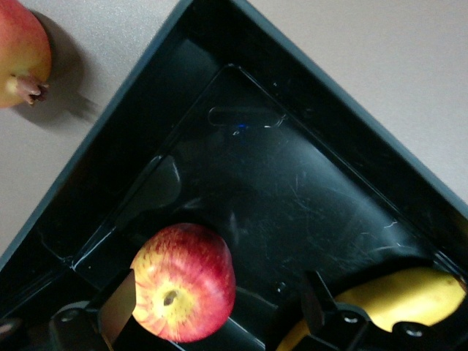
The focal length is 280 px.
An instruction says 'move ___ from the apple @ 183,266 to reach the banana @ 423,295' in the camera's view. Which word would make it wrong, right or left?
left
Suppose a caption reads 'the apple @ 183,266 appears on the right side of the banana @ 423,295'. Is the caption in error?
yes
